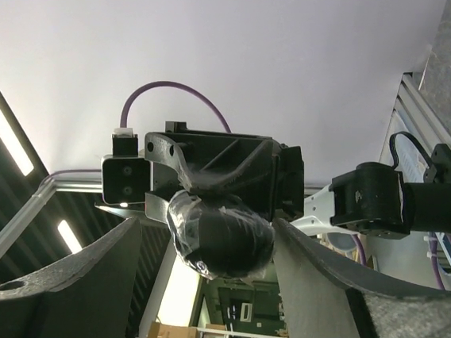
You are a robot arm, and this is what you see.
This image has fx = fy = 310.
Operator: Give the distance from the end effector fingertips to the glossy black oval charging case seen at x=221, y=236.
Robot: 4.0 cm
